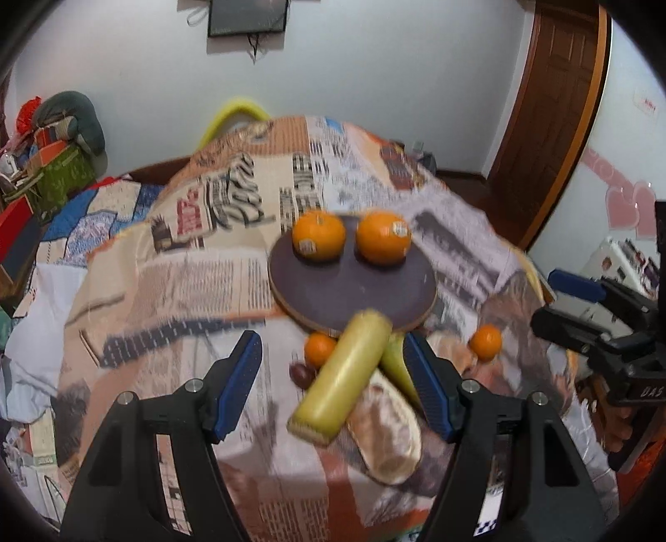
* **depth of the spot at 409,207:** 43 centimeters
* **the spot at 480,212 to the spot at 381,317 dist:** 42 centimeters
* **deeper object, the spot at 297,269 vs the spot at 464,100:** the spot at 464,100
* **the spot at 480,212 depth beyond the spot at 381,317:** 27 centimeters
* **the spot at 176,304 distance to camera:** 23 centimeters
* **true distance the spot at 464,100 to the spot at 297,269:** 204 centimeters
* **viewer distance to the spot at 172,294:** 24 centimeters
